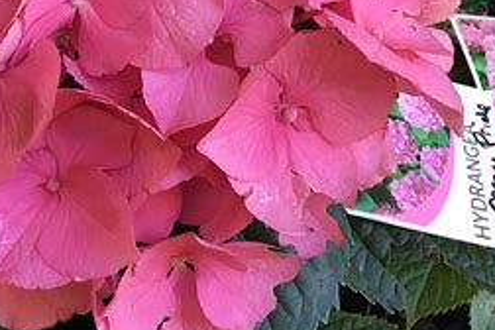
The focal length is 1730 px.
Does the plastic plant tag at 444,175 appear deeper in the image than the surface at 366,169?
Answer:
Yes
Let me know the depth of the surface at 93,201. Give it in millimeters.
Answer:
Approximately 481 mm
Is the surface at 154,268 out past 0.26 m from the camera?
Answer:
Yes
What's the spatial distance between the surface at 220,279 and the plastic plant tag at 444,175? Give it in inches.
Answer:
Approximately 4 in
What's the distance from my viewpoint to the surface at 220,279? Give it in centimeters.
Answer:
Approximately 50 cm
